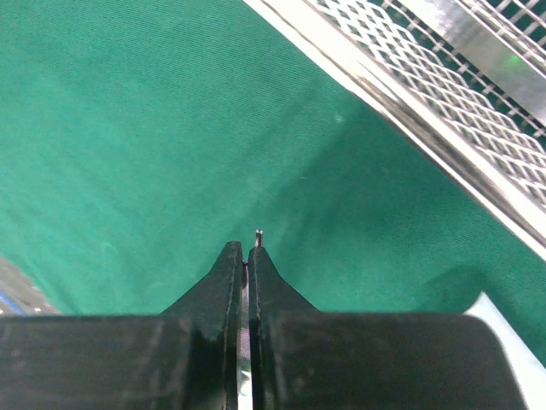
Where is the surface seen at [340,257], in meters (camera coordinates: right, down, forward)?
(0.031, 0.024, 0.170)

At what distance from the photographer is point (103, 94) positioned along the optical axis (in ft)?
0.568

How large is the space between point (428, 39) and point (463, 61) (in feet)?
0.042

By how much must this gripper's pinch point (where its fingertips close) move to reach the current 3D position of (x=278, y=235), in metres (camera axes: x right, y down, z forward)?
(0.014, -0.005, 0.028)

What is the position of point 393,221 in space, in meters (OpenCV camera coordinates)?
(0.049, 0.007, 0.152)

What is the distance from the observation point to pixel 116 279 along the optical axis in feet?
0.794

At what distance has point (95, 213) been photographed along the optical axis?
21.8 centimetres

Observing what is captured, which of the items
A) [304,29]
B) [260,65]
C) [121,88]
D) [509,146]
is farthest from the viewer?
[121,88]

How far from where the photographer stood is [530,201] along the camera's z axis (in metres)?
0.070

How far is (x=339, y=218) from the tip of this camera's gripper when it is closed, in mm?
44

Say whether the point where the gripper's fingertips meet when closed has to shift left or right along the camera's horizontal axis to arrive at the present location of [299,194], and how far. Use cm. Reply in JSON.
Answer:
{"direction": "right", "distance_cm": 2.3}

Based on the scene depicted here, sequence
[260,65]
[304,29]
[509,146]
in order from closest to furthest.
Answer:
1. [304,29]
2. [509,146]
3. [260,65]

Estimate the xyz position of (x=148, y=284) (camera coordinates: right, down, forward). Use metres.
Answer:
(-0.080, 0.051, 0.232)

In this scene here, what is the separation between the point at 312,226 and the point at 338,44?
108mm

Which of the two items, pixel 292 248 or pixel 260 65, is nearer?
pixel 260 65

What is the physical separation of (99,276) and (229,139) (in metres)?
0.154

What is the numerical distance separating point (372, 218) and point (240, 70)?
80mm

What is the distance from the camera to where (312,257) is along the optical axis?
0.577 ft

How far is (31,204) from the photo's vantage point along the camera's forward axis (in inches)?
9.36

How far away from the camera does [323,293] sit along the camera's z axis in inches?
7.23

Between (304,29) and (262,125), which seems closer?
(304,29)

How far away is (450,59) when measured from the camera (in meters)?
0.116

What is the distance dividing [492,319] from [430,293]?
0.97 inches

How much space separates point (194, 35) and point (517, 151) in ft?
0.386

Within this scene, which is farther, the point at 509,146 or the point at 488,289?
the point at 488,289

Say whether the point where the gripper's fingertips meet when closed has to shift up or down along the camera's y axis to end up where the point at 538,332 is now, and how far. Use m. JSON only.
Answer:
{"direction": "down", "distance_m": 0.032}

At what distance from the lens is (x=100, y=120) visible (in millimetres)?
182
